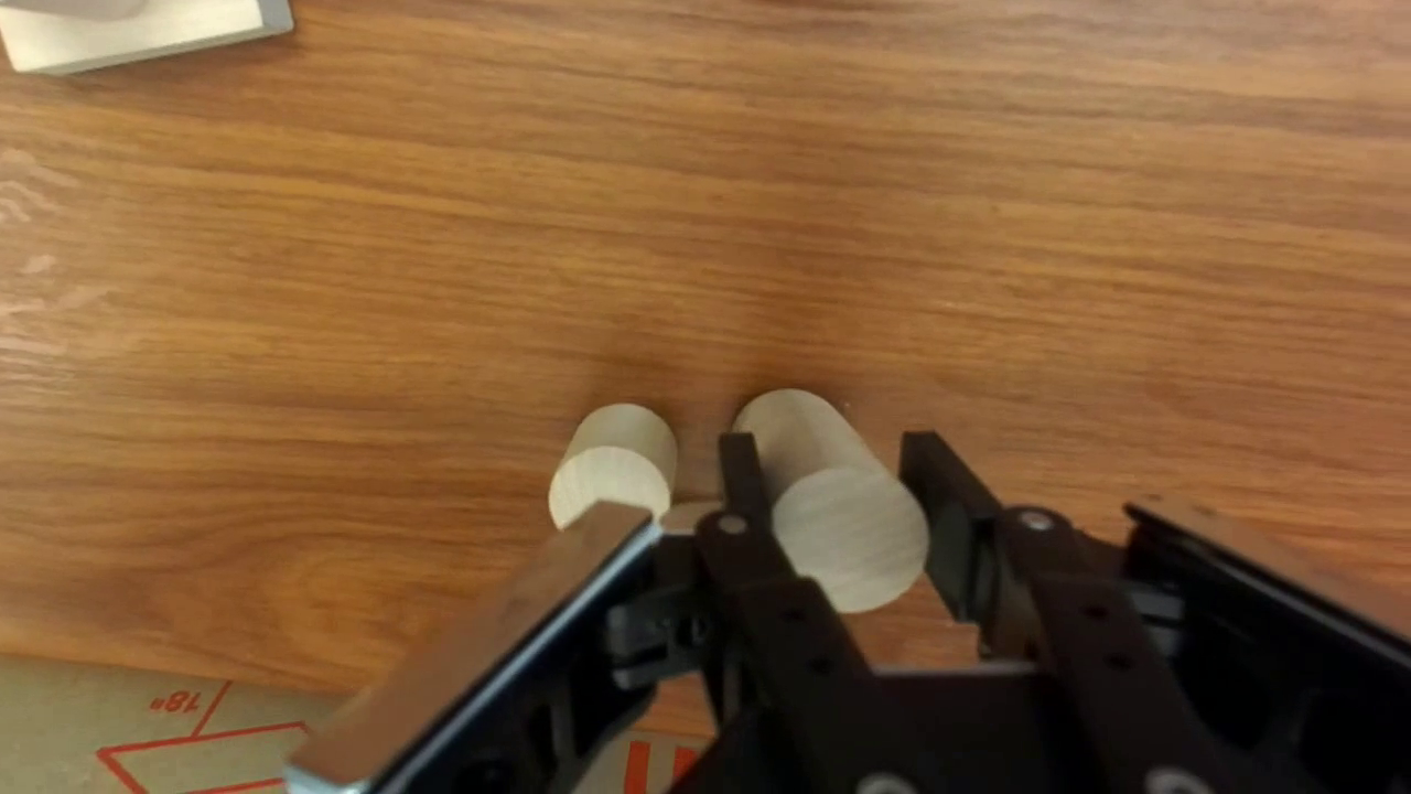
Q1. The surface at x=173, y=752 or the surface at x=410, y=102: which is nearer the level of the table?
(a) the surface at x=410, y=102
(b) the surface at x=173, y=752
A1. a

